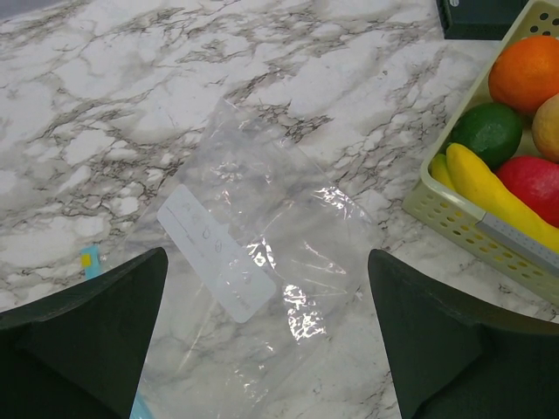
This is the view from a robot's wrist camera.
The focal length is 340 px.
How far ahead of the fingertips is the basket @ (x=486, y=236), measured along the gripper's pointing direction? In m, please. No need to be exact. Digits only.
0.10
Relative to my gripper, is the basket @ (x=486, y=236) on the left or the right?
right
